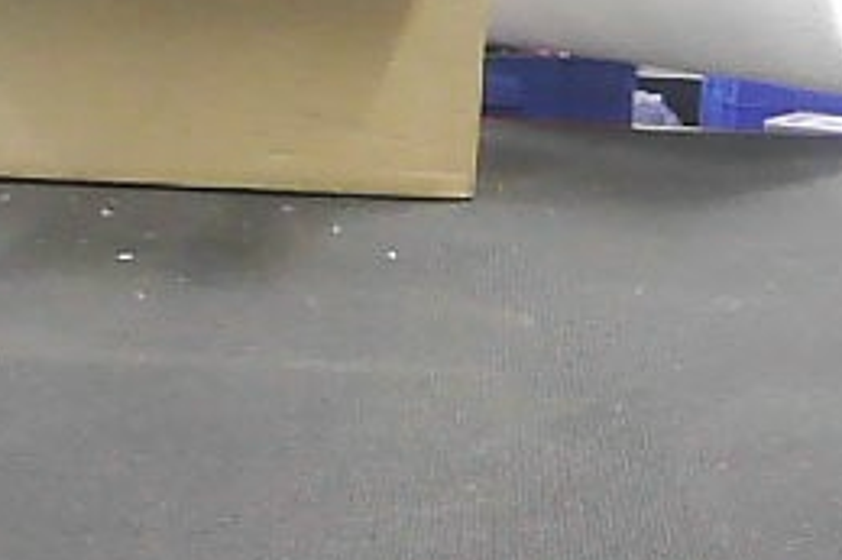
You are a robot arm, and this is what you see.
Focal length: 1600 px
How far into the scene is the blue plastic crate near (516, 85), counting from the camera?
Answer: About 1325 millimetres from the camera.
